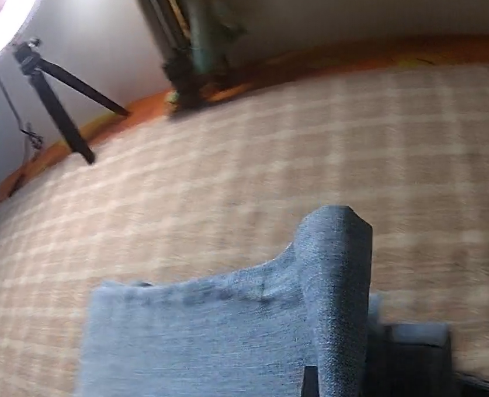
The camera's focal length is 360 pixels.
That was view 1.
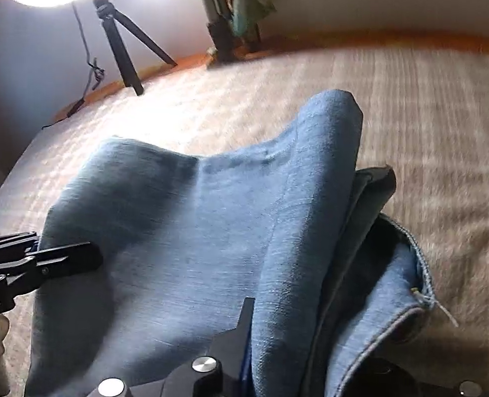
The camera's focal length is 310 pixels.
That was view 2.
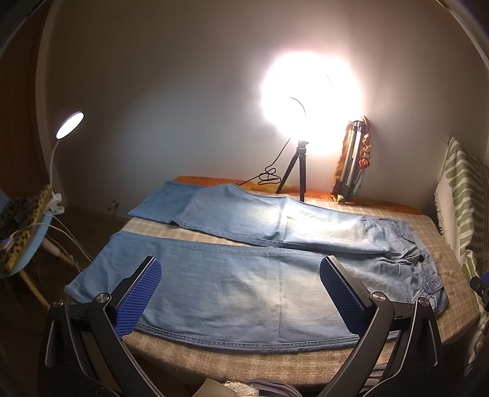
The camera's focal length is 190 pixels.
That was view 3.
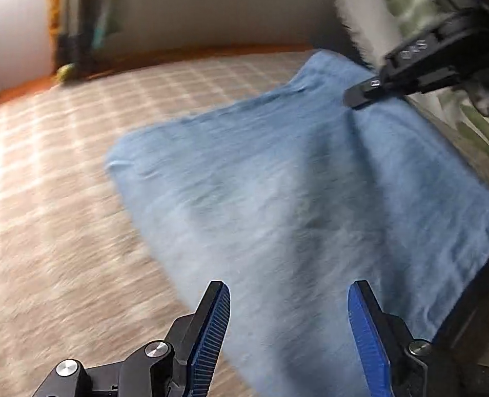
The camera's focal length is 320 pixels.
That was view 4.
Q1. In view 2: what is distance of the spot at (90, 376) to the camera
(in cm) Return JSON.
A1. {"estimate_cm": 14.8}

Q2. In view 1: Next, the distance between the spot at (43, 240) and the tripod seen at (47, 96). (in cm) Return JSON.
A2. {"estimate_cm": 17.9}

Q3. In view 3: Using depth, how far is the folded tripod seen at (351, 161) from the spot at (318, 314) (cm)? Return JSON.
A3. {"estimate_cm": 49.2}

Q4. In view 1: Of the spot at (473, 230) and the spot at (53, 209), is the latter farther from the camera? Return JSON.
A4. {"estimate": true}

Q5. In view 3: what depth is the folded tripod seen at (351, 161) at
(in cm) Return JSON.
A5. {"estimate_cm": 53.9}

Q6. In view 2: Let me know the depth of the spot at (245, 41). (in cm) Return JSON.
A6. {"estimate_cm": 38.5}

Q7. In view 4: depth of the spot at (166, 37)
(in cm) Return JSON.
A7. {"estimate_cm": 49.1}

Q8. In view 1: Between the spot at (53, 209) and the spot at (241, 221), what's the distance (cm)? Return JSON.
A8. {"estimate_cm": 30.6}

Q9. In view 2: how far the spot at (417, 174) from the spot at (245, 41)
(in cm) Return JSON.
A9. {"estimate_cm": 30.2}

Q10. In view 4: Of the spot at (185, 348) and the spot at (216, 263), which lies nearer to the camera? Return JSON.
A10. {"estimate": "spot at (185, 348)"}

